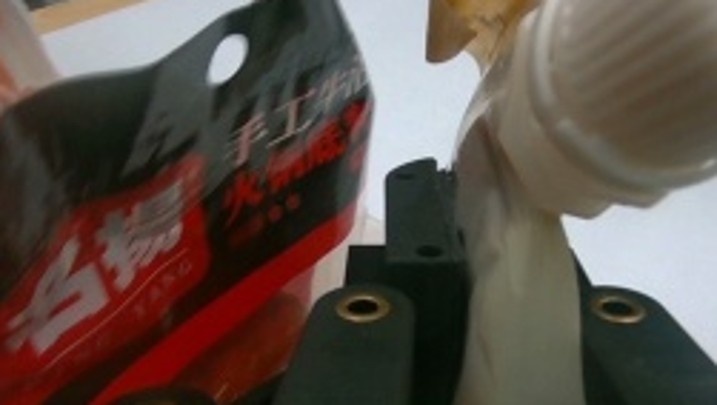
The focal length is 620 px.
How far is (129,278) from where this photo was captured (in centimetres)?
10.3

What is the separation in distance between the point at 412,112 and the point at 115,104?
27.5 centimetres

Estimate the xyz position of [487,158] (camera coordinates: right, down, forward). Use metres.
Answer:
(0.018, -0.006, 0.083)

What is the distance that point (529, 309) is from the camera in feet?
0.24

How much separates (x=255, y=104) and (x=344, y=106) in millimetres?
26

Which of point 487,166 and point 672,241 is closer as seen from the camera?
point 487,166

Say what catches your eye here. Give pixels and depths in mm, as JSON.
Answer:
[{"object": "black-and-red packet", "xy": [135, 275], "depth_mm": 104}]

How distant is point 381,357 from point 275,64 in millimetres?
63

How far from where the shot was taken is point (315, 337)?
7.2cm

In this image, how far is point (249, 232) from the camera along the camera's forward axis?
0.12 metres

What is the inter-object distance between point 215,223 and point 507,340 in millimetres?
61

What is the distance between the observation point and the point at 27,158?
0.251 ft

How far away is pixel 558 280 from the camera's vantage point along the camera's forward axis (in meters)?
0.07

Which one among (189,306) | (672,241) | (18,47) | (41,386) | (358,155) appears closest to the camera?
(41,386)

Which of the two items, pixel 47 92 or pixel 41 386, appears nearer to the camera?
pixel 47 92

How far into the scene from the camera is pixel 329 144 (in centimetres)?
13.1

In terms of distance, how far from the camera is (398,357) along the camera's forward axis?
0.07 metres

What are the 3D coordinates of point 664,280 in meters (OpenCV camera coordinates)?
(0.133, 0.034, 0.258)
